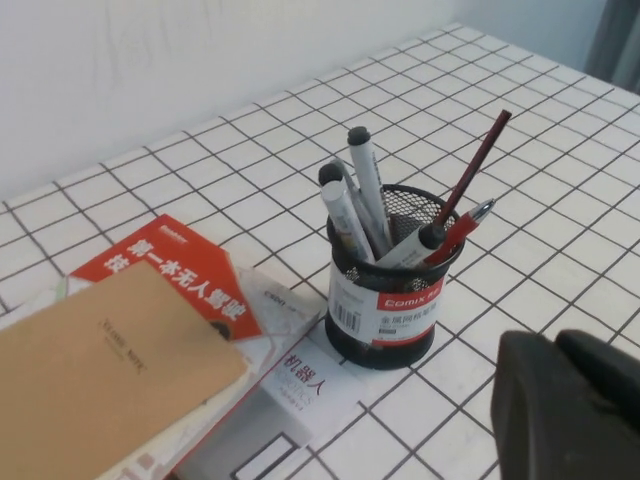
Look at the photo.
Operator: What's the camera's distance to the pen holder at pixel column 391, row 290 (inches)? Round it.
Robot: About 16 in.
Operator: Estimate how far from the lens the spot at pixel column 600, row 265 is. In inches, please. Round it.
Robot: About 21 in.
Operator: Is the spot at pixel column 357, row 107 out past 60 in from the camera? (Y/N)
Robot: N.
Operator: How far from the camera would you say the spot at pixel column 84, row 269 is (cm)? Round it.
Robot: About 50 cm.
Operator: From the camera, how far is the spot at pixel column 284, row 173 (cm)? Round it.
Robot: About 65 cm.
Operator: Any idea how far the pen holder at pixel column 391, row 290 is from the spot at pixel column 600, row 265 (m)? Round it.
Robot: About 0.24 m.
